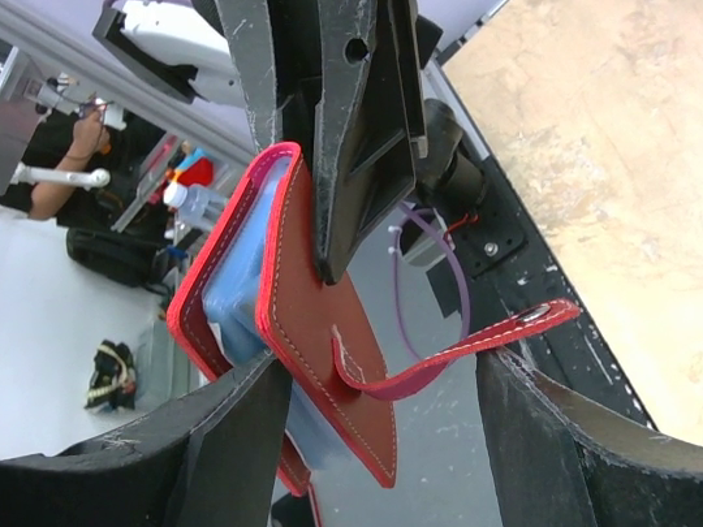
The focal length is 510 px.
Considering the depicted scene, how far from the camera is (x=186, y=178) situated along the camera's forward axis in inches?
49.78

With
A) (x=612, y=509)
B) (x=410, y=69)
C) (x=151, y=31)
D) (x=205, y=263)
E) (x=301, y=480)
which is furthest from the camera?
(x=151, y=31)

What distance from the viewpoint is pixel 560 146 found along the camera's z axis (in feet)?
1.677

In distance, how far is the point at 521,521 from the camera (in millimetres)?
95

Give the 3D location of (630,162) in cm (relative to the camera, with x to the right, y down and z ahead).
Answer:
(25.3, -9.2, 45.0)

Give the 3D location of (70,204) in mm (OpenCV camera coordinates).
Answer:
(-862, -179, 1635)

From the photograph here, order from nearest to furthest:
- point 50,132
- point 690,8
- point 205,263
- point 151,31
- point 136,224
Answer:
point 205,263 → point 151,31 → point 690,8 → point 50,132 → point 136,224

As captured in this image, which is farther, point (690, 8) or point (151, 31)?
point (690, 8)

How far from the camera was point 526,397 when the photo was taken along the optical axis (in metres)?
0.094

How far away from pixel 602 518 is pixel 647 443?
1.7 centimetres

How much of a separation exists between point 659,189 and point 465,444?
283 millimetres

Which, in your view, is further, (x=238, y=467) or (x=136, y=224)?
(x=136, y=224)

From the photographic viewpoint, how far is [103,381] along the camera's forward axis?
2420 millimetres

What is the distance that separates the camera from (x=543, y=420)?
83mm

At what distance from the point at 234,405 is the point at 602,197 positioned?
450 millimetres

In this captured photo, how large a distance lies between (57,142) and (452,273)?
1315 millimetres

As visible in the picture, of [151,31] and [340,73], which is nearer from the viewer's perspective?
[340,73]

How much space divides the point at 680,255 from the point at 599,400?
0.133 m

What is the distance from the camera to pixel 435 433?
19.29 inches

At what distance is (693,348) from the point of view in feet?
1.185

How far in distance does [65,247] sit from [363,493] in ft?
8.943

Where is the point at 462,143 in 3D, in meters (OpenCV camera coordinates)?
(0.132, -0.141, 0.606)

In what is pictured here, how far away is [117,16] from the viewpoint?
43.3cm
